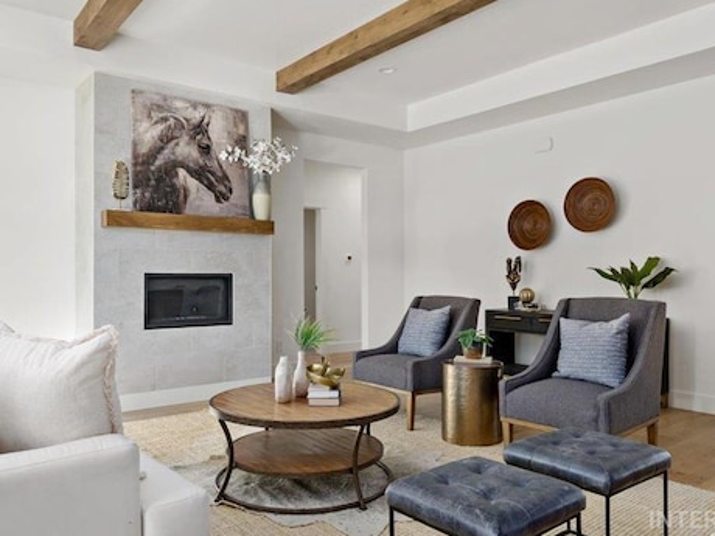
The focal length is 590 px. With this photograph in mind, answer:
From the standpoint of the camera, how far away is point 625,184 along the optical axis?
5.27 meters

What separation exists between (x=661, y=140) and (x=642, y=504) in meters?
3.43

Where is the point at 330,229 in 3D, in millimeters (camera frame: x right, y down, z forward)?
(-399, -567, 8668)

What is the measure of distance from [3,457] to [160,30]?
13.2 feet

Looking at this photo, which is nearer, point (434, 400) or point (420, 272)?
point (434, 400)

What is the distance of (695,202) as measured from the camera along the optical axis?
15.7 feet

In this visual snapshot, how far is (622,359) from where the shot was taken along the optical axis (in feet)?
10.7

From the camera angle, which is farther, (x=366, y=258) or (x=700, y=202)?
(x=366, y=258)

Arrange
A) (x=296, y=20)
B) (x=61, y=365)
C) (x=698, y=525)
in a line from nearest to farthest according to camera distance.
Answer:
(x=61, y=365) → (x=698, y=525) → (x=296, y=20)

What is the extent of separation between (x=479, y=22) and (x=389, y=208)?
3317mm

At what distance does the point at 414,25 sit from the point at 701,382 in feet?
11.7

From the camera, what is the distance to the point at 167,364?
4.95 metres

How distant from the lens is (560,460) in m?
2.07

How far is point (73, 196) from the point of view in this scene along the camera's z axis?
5.09 metres

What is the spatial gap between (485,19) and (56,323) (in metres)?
4.21

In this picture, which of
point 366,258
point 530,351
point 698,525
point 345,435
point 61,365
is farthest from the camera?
point 366,258

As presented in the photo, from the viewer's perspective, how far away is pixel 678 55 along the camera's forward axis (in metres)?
4.27

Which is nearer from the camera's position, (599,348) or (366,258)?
(599,348)

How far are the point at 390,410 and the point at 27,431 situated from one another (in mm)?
1668

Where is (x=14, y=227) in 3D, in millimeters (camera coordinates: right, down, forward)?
(-2797, -327, 4818)

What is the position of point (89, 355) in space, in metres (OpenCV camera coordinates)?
(-0.72, 0.24, 1.58)

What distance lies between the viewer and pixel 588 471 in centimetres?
196

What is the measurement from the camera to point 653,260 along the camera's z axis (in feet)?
15.7
